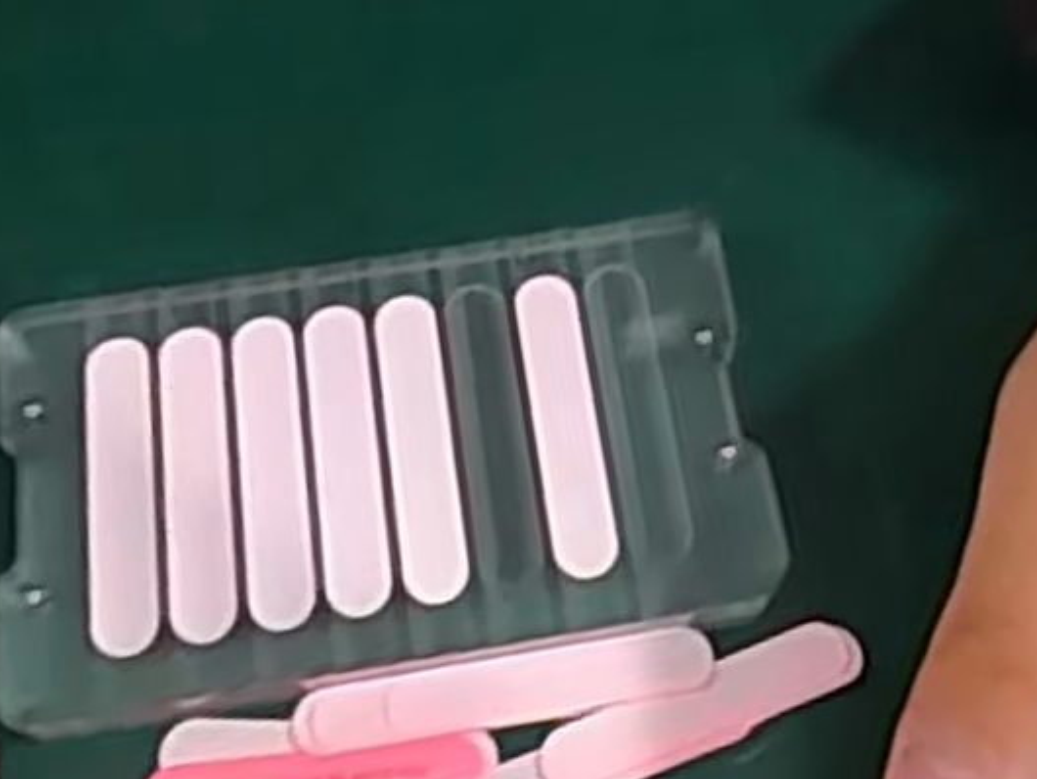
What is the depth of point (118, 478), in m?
0.25
